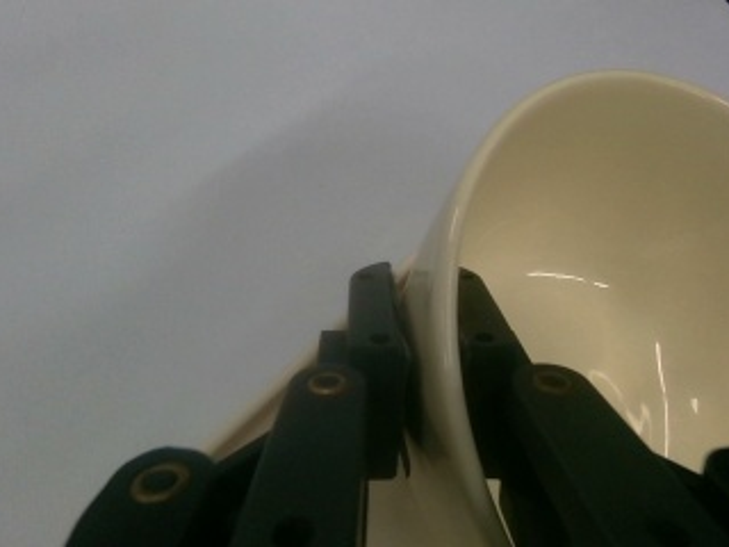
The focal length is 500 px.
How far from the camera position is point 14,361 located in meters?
0.10

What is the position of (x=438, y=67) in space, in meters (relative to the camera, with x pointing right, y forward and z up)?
(0.026, 0.173, 0.072)

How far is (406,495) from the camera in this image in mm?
94

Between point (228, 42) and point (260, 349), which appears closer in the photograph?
point (260, 349)

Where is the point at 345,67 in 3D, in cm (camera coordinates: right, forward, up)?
(-0.6, 16.0, 6.7)

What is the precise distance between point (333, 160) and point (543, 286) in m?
0.07

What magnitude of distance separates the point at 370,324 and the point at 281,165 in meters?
0.07

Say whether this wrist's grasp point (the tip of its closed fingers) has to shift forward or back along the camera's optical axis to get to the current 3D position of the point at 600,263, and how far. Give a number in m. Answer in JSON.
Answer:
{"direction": "forward", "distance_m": 0.020}

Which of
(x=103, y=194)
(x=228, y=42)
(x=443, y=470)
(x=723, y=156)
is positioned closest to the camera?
(x=443, y=470)

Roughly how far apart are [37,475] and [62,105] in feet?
0.29

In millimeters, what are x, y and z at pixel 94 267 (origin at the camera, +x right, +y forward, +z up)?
(-64, 116, 1)

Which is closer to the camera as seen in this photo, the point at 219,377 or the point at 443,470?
the point at 443,470

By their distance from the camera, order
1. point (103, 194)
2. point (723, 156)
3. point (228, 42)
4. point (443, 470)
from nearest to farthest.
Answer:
1. point (443, 470)
2. point (723, 156)
3. point (103, 194)
4. point (228, 42)

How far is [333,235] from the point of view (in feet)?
0.45

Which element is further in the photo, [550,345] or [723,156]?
[550,345]

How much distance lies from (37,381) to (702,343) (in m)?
0.15

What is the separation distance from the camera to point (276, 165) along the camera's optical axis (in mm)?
140

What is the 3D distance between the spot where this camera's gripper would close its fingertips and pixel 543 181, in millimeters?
43

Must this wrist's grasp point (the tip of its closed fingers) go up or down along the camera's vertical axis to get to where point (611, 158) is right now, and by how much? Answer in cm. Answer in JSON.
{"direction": "up", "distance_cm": 3.3}

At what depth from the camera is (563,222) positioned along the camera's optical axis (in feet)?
0.41

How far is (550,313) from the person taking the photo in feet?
0.45

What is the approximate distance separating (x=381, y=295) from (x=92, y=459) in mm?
71

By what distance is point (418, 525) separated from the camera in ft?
0.31

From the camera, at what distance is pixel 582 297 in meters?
0.14

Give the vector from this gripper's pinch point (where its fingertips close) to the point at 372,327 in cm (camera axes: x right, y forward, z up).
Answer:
(-0.8, -3.2, -0.1)

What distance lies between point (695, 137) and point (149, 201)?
0.12 metres

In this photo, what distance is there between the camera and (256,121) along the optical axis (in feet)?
0.47
